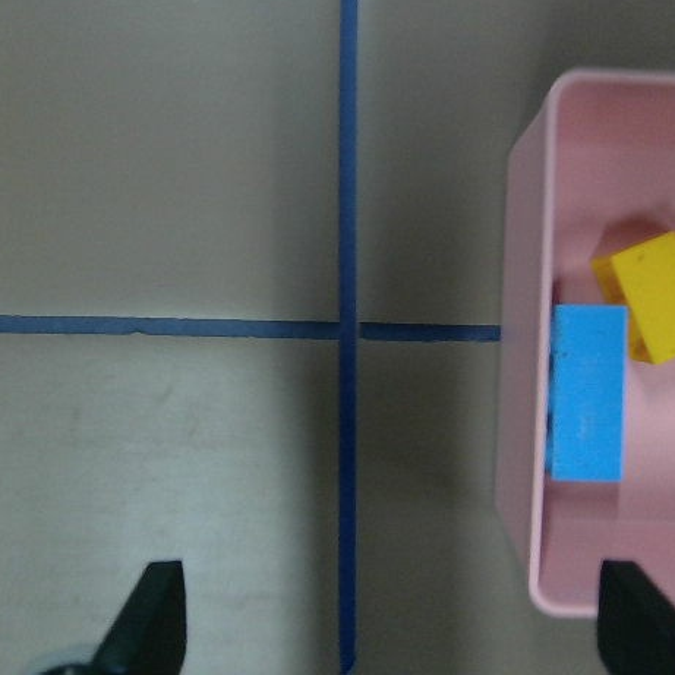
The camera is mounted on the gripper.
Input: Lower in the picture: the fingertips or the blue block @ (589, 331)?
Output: In the picture, the fingertips appear lower than the blue block @ (589, 331).
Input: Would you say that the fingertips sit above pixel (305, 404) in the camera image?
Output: No.
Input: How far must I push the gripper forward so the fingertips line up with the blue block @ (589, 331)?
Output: Counting only the direction the gripper points, the blue block @ (589, 331) is ahead of the jaw tips by 21.2 centimetres.
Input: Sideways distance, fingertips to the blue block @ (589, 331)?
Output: The sideways correction needed to align the end effector with the blue block @ (589, 331) is 11.8 centimetres right.
